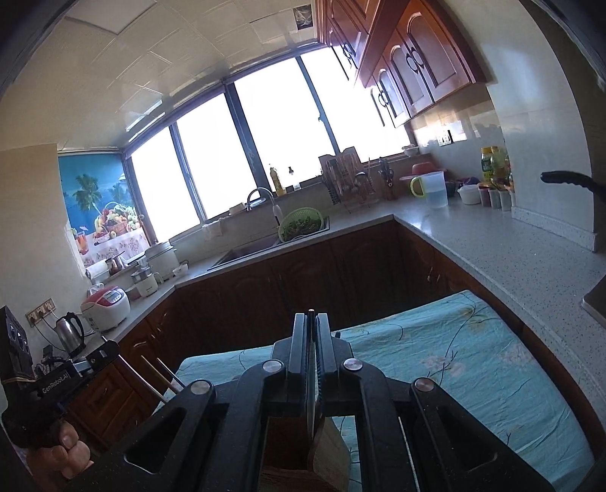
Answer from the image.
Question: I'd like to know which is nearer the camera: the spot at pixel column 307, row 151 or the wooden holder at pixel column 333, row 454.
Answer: The wooden holder at pixel column 333, row 454

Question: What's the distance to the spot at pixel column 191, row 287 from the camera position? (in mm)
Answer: 1347 millimeters

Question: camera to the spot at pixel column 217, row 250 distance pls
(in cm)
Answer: 182.5 centimeters

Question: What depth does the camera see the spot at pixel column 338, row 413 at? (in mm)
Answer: 65 millimeters

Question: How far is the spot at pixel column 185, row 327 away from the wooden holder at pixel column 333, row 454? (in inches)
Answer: 58.0 inches

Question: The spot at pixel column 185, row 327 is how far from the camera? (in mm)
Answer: 1356 millimeters

